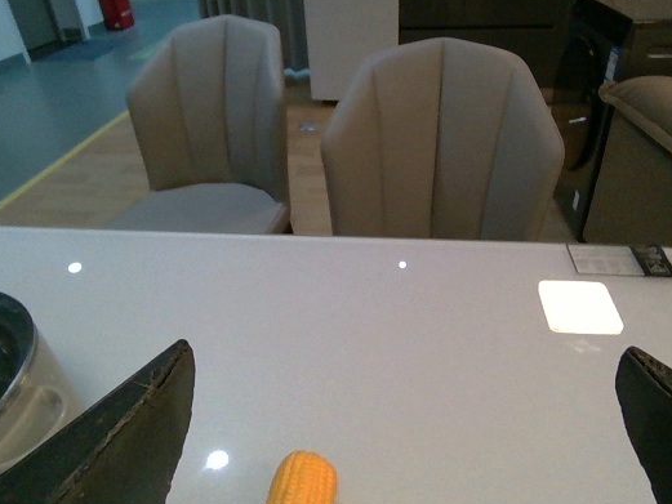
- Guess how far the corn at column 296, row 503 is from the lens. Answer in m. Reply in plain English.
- The range from the camera to the corn at column 296, row 503 is 0.379 m.
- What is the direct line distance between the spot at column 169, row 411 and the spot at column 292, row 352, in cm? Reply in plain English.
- The distance from the spot at column 169, row 411 to the spot at column 292, row 352 is 53.0 cm.
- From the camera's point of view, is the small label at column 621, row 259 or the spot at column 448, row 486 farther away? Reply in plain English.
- Ranking the spot at column 448, row 486 and the small label at column 621, row 259 by depth, the farther comes out as the small label at column 621, row 259.
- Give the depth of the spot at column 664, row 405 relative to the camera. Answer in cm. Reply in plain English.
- Relative to the camera, the spot at column 664, row 405 sits at a depth of 8.3 cm.
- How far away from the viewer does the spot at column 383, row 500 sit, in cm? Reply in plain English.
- The spot at column 383, row 500 appears at a camera distance of 43.9 cm.
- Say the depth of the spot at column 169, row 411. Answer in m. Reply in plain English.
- Looking through the camera, the spot at column 169, row 411 is about 0.089 m away.
